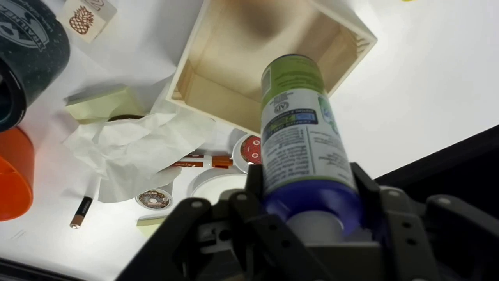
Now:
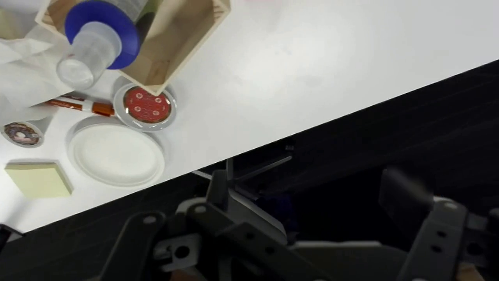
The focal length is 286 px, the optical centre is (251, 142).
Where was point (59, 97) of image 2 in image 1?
[182, 158]
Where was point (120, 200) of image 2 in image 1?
hidden
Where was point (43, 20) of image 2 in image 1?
[172, 97]
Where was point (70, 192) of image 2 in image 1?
hidden
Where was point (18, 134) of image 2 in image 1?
[150, 200]
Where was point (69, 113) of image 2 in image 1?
[190, 171]
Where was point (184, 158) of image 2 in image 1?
hidden
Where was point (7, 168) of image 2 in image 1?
[138, 224]
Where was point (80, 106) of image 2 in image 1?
[201, 163]
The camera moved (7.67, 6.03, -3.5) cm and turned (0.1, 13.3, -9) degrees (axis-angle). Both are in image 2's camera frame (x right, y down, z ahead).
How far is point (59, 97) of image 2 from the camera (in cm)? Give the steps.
Match in image 1: (182, 158)
Lens distortion: small
Corrected for the turn = (182, 158) rotated by (-0.1, -13.3, 9) degrees = (104, 142)
Disparity in x = 104 − 59 = 45 px
Pixels from centre = 104 − 251 = -147 px
Depth = (focal length × move right − pixels from centre × move ahead) ÷ disparity = (286 × 7.67 − (-147) × (-3.5)) ÷ 45 = (2193.62 − 514.5) ÷ 45 = 1679.12 ÷ 45 = 37.3 cm
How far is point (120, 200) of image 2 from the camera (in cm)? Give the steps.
Match in image 1: hidden, so can't triangulate
Estimated depth ≈ 165.2 cm
